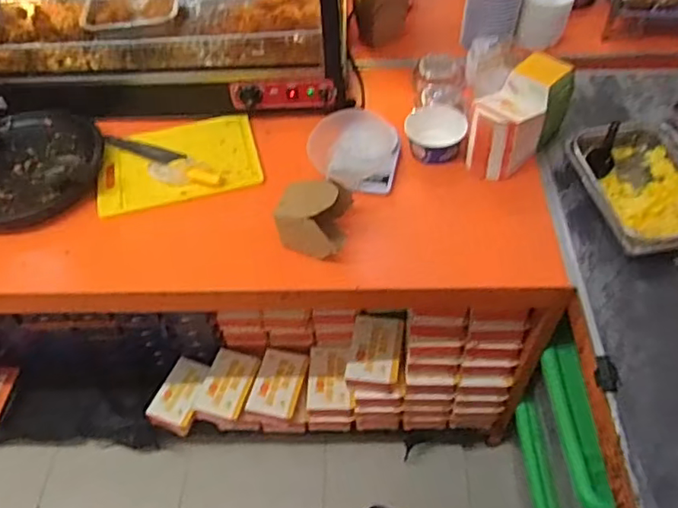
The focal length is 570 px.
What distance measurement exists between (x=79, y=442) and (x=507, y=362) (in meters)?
1.229

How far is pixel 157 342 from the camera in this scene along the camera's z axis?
156.9cm

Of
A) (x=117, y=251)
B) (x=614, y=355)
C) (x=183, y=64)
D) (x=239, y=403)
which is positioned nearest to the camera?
(x=614, y=355)

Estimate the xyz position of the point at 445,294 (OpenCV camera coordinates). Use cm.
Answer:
(23.9, 9.1, 128.4)

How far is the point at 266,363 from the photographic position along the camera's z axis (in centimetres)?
154.5

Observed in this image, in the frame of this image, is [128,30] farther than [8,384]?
No

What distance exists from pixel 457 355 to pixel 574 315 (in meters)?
0.327

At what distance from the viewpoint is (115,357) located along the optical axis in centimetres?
154.5

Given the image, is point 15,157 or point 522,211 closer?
point 522,211

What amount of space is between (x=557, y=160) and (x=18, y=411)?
60.95 inches

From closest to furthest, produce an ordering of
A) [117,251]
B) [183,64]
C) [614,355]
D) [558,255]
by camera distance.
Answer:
[614,355] < [558,255] < [117,251] < [183,64]

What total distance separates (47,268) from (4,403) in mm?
673

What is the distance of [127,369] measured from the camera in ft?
5.139

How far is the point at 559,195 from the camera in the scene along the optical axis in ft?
3.782

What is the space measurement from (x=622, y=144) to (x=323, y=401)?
0.924 meters

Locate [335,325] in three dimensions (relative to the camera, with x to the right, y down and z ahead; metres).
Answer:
(-0.010, 0.183, 1.476)

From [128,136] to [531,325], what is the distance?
1008 mm

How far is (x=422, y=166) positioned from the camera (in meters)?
1.243

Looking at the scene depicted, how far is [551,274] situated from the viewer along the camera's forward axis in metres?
1.085

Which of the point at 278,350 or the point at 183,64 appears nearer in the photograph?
the point at 183,64

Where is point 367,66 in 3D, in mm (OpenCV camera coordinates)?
(72, -477, 1458)

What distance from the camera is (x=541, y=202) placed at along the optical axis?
114.5 centimetres

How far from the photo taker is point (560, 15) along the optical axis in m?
1.445
